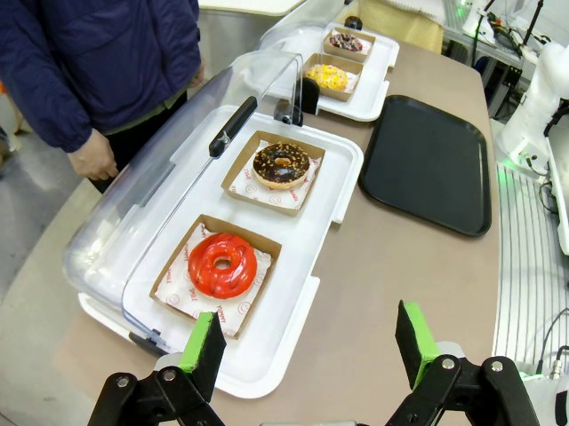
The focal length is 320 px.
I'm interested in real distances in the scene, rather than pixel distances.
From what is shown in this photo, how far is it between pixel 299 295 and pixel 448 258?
10.13 inches

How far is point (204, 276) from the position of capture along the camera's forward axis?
39.8cm

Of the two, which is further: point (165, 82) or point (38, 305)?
point (38, 305)

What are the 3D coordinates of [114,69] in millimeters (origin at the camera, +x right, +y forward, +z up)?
(-317, 497, 276)

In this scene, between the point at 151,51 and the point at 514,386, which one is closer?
the point at 514,386

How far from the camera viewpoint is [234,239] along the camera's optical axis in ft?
1.408

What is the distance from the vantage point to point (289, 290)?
1.408 ft

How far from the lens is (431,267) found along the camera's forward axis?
0.468m

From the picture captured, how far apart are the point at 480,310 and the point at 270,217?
36.8 cm

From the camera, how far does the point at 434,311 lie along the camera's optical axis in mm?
429

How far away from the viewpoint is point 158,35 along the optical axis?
1.735ft

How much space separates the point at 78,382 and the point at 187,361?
38.6 centimetres

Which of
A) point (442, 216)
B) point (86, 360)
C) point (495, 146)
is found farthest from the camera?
point (495, 146)

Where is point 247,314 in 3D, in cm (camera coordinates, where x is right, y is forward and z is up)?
(-4.7, 39.5, -12.3)

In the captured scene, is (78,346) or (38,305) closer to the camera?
(78,346)

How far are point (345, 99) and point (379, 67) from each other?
227 millimetres

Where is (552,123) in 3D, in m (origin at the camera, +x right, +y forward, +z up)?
(0.780, 0.674, 0.274)

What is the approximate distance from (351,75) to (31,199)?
6.073 ft

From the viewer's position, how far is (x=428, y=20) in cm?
99.5

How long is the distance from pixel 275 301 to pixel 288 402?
136 millimetres

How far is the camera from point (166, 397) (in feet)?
0.281

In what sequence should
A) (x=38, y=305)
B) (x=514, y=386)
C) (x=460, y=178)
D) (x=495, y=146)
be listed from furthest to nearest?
(x=38, y=305) > (x=495, y=146) > (x=460, y=178) > (x=514, y=386)

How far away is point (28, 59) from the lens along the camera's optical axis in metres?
0.362
